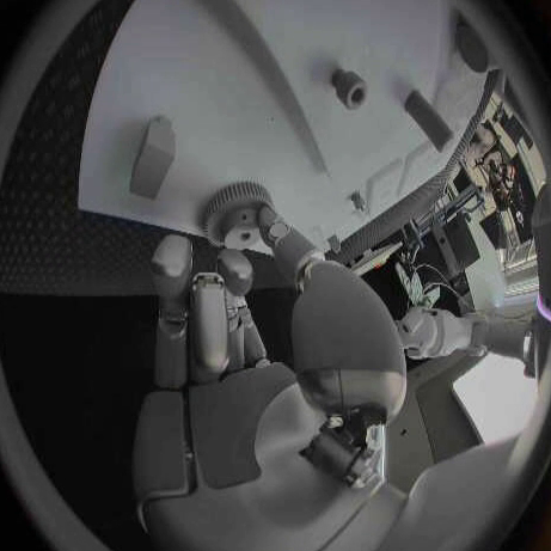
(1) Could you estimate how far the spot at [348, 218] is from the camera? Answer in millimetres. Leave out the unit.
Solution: 244
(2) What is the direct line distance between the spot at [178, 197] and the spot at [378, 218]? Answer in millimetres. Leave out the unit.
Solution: 380
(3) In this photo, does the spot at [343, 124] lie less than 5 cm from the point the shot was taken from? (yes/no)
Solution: no
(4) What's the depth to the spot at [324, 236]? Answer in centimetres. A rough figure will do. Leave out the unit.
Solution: 27
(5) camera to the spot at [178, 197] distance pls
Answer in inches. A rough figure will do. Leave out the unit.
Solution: 4
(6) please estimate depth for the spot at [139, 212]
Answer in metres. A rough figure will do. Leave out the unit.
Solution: 0.08
